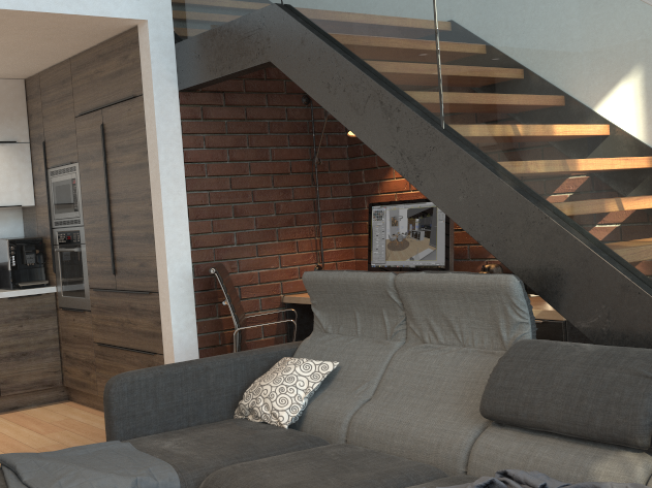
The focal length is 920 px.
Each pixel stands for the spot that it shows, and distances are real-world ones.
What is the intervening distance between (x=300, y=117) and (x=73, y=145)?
1.59 meters

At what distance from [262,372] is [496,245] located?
1.26 metres

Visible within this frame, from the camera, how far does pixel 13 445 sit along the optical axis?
5.45 meters

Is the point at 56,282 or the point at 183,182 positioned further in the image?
the point at 56,282

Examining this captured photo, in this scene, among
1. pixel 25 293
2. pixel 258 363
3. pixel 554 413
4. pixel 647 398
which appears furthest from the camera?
pixel 25 293

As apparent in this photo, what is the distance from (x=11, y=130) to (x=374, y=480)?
4914mm

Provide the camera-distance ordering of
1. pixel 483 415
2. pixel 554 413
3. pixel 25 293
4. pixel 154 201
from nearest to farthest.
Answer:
1. pixel 554 413
2. pixel 483 415
3. pixel 154 201
4. pixel 25 293

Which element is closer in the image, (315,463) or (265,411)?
(315,463)

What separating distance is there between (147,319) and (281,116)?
149cm

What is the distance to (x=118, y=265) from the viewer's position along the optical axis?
18.9 ft

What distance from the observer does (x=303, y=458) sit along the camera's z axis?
10.3ft

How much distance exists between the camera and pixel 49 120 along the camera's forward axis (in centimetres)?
652

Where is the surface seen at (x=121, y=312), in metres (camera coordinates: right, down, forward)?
(-1.29, 0.43, 5.78)

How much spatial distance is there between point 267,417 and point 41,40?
303 cm

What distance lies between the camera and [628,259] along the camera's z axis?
9.81 ft

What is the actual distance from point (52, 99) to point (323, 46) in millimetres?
2990

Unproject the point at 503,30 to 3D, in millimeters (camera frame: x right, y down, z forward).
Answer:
(649, -781, 3343)

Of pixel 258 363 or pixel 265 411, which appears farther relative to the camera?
pixel 258 363

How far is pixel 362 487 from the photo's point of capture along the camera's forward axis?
278 centimetres

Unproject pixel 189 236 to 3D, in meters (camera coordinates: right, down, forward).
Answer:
(-0.79, -0.04, 5.32)

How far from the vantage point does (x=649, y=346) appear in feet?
9.52

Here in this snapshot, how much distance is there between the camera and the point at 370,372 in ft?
12.0

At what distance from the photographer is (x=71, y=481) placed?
293 cm
